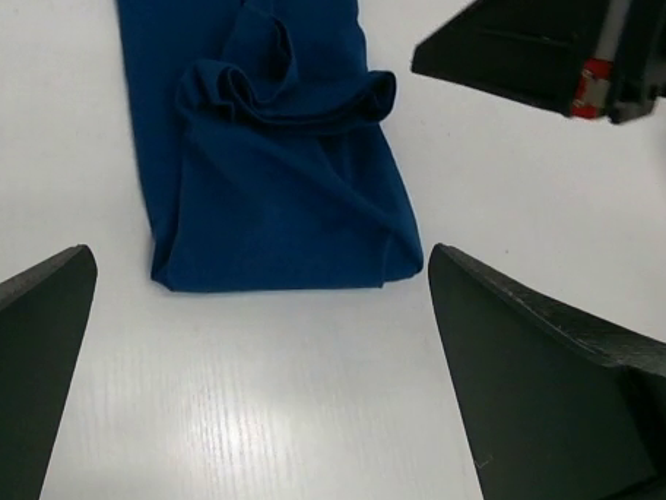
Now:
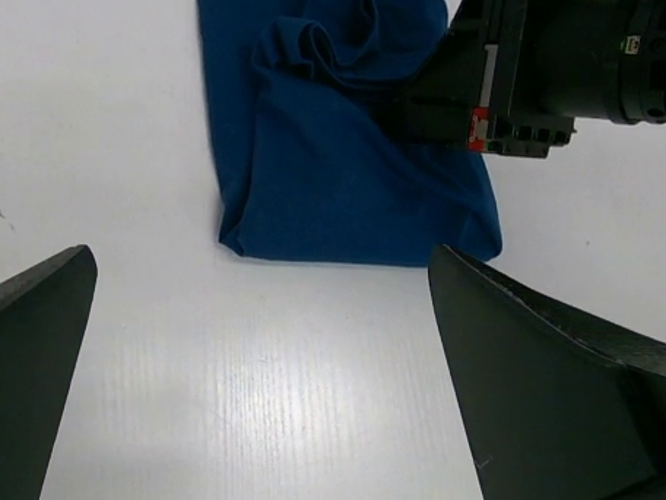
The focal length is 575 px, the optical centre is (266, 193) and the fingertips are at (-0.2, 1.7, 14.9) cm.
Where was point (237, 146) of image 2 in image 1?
[165, 185]
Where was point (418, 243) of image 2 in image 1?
[343, 266]
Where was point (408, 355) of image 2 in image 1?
[340, 376]
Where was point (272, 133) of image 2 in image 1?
[196, 171]
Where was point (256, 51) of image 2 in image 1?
[179, 93]
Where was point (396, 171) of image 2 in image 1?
[319, 200]
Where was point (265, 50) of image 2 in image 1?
[187, 92]
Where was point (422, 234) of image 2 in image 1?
[348, 256]
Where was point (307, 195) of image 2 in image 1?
[232, 229]
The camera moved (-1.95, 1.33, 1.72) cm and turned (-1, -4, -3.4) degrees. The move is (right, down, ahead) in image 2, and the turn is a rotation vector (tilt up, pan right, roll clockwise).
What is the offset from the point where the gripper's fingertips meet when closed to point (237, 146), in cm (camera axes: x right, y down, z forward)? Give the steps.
In image 1: (165, 185)
Lens distortion: small
With the camera's turn undone = (165, 185) rotated by (1, 4, 3.4) degrees = (207, 170)
Disparity in x = 207 - 237 = -30 px
Pixels from centre = 207 - 266 = -59 px
Depth = (focal length × move right - pixels from centre × move ahead) / disparity = (575 × (-1.95) - (-59) × 1.72) / (-30) = (-1121.25 - (-101.48)) / (-30) = -1019.77 / (-30) = 34.0 cm
Right of the camera = (x - centre x) × depth / focal length = (237 - 266) × 34.0 / 575 = -1.7 cm
Down from the camera = (y - centre y) × depth / focal length = (146 - 193) × 34.0 / 575 = -2.8 cm
Offset = (right, down, depth) - fingertips = (-1.7, -2.8, 34.0) - (-0.2, 1.7, 14.9) = (-1.5, -4.5, 19.1) cm
Would closing now pinch that exact spot? no
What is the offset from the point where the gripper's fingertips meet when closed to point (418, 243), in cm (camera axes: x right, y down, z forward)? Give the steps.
In image 1: (343, 266)
Lens distortion: small
With the camera's turn undone = (343, 266) rotated by (1, 4, 3.4) degrees = (380, 262)
Disparity in x = 380 - 418 = -38 px
Pixels from centre = 380 - 266 = 114 px
Depth = (focal length × move right - pixels from centre × move ahead) / disparity = (575 × (-1.95) - 114 × 1.72) / (-38) = (-1121.25 - 196.08) / (-38) = -1317.33 / (-38) = 34.7 cm
Right of the camera = (x - centre x) × depth / focal length = (418 - 266) × 34.7 / 575 = 9.2 cm
Down from the camera = (y - centre y) × depth / focal length = (243 - 193) × 34.7 / 575 = 3.0 cm
Offset = (right, down, depth) - fingertips = (9.2, 3.0, 34.7) - (-0.2, 1.7, 14.9) = (9.4, 1.3, 19.8) cm
Would closing now pinch that exact spot? no
